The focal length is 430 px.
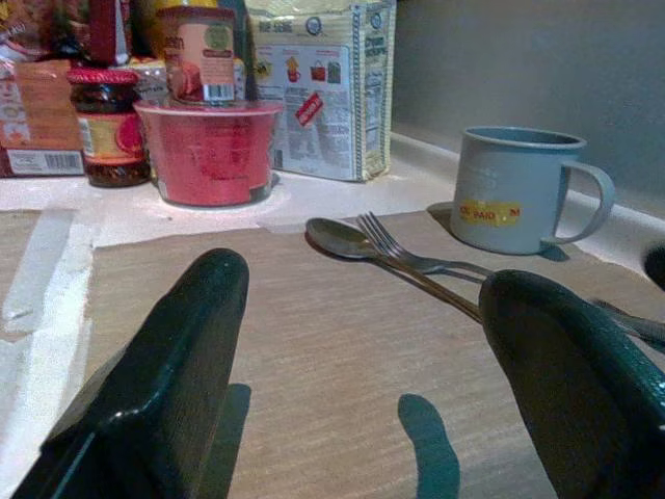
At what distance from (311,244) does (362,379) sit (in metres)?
0.140

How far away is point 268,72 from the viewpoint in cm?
44.7

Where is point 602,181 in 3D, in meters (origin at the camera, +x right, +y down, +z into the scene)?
(0.161, -0.042, 0.255)

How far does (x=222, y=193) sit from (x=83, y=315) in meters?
0.176

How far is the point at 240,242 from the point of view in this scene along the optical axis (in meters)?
0.301

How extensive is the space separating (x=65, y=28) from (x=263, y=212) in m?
0.263

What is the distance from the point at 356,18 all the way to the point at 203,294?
1.237 feet

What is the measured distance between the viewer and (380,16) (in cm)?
40.6

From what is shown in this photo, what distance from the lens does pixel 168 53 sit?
0.375 metres

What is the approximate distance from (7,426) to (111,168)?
30.8 cm

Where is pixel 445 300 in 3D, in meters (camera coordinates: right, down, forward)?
(0.061, 0.028, 0.240)

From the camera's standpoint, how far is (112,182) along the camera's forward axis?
0.407 m

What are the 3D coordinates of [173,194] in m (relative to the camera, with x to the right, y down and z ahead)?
(-0.143, -0.049, 0.368)

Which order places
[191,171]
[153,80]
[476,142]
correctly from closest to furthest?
[476,142], [191,171], [153,80]

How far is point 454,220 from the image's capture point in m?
0.324

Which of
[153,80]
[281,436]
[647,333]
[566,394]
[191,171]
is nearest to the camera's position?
[566,394]

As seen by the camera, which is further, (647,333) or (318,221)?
(318,221)

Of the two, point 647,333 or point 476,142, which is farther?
point 476,142

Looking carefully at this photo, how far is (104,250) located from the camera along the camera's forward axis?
0.919 feet

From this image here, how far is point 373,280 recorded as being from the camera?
0.259 m

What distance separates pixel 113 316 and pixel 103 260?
0.234 ft

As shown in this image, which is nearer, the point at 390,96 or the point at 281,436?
the point at 281,436

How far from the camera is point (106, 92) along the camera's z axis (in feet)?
1.251
